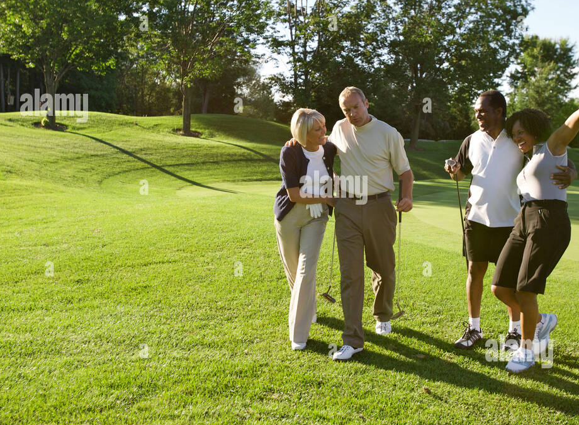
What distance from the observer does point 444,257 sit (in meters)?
8.51

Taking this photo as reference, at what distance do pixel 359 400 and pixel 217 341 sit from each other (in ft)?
5.68

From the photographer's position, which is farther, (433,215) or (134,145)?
(134,145)

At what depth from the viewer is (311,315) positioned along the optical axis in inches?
205

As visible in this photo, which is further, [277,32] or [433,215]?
[277,32]

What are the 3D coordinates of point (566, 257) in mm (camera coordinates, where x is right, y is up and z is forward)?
(4836, -782, 8712)

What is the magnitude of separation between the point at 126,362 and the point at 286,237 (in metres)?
1.89

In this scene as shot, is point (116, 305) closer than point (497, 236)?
No

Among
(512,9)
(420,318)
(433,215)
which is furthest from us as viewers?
(512,9)

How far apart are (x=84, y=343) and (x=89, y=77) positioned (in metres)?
54.1

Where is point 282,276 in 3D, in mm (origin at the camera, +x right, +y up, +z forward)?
(-94, -914, 7492)

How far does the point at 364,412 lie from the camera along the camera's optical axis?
12.9ft

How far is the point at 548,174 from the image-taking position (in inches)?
167

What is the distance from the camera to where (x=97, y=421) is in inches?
150

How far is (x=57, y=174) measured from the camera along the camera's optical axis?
67.0ft

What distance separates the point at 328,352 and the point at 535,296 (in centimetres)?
201

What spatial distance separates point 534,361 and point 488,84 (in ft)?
140

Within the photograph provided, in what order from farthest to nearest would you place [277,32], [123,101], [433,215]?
[123,101]
[277,32]
[433,215]

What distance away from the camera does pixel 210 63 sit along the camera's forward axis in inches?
1348

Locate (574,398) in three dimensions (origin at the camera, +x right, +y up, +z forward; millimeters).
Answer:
(2377, -1548, 4133)

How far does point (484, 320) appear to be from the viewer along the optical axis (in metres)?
5.89

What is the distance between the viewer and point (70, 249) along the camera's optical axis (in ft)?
27.7

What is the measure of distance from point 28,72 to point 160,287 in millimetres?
57258
